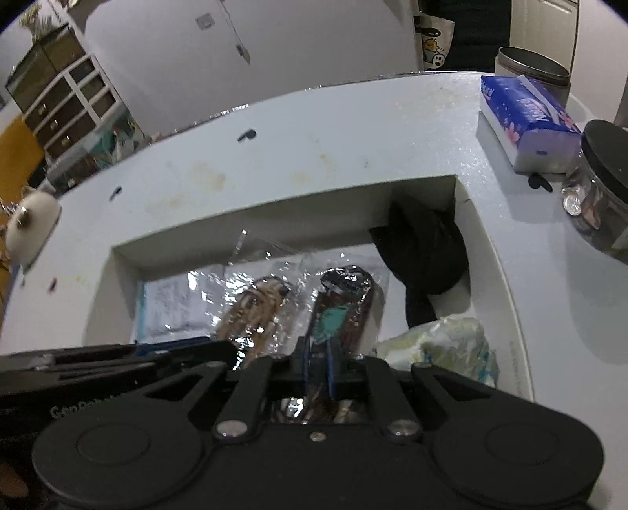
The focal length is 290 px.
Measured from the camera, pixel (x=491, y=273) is fifteen centimetres away.
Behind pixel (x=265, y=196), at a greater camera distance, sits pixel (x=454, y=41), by forty-four centimetres.
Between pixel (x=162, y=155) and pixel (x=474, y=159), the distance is forty-five centimetres.
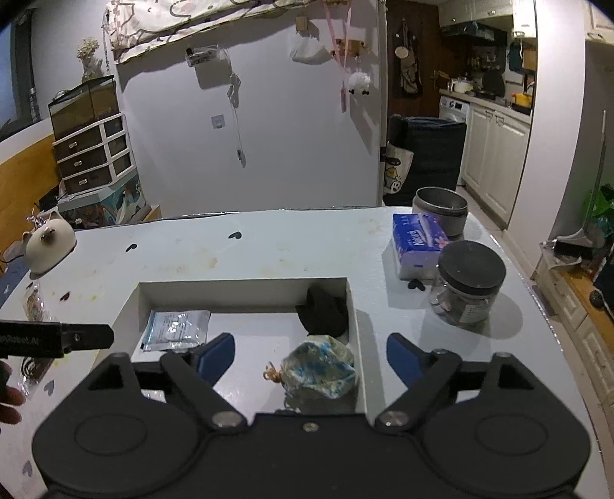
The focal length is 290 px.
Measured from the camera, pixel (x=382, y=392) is twenty-nine centimetres away.
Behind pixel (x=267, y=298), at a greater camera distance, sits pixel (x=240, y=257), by eleven centimetres.
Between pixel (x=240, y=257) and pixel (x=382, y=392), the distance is thirty-three centimetres.
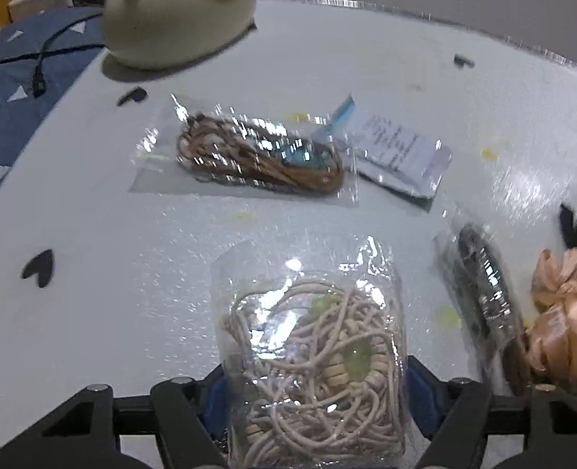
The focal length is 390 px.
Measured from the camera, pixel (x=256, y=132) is twenty-seven centimetres away.
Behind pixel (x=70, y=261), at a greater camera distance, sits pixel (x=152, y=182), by four centimetres.
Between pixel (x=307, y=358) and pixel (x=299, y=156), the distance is seventeen centimetres.
